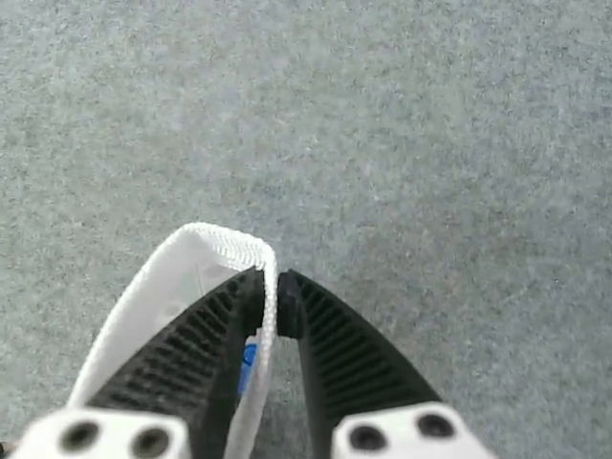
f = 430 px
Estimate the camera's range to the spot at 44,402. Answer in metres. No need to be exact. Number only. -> 0.30
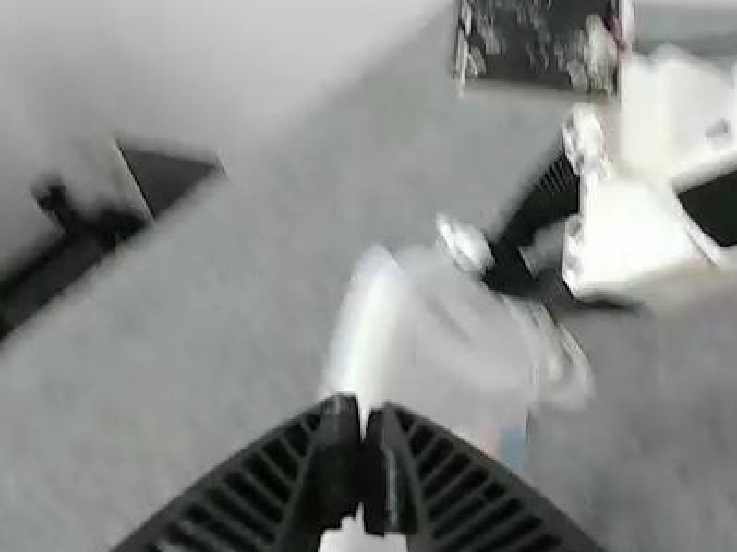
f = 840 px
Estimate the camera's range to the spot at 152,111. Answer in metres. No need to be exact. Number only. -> 1.48
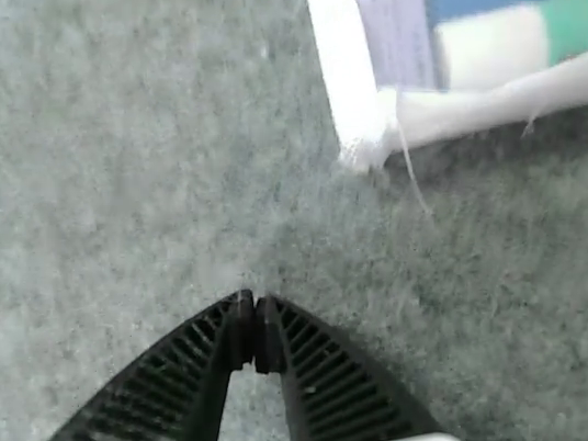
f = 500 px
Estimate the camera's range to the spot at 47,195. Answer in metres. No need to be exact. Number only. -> 0.14
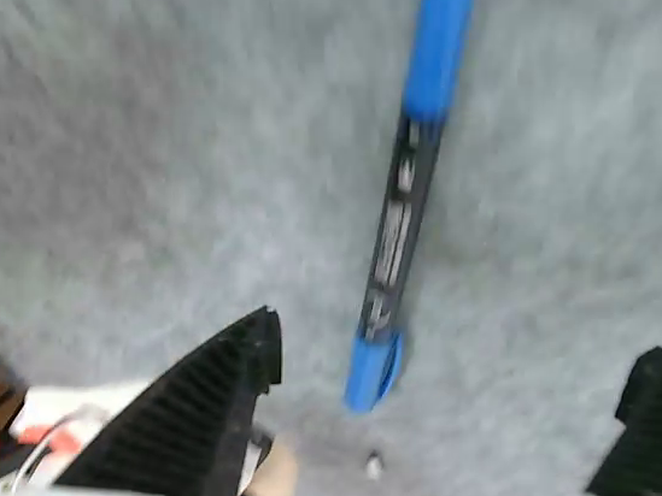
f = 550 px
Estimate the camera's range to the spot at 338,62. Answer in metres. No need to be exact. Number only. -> 0.12
